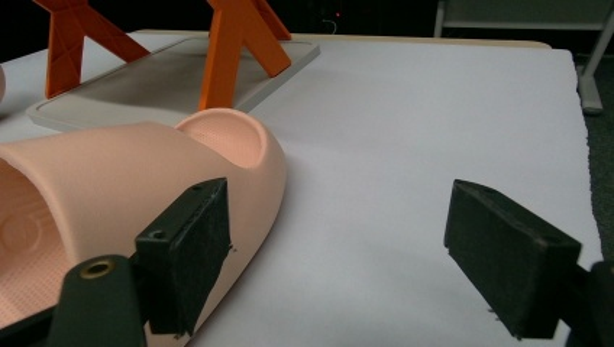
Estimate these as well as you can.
> From this vantage point, how far off is the spot at pixel (206, 284)?
About 8.0 cm from the camera.
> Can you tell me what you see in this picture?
My open dark gripper is over a white-covered table, with a pale pinkish slipper on the left and a grey board with orange supports behind it.
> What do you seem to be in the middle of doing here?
I seem to be moving in to pick up a slipper from the table with my open gripper.
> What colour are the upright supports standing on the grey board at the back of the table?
They are orange.
> Need to know if the flat slipper @ (136, 182) is further from the camera than the spot at pixel (283, 26).
No.
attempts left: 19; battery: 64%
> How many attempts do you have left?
19 attempts
> Which of the spot at pixel (207, 281) and the spot at pixel (495, 58) is the camera farther from?
The spot at pixel (495, 58) is the farther one.
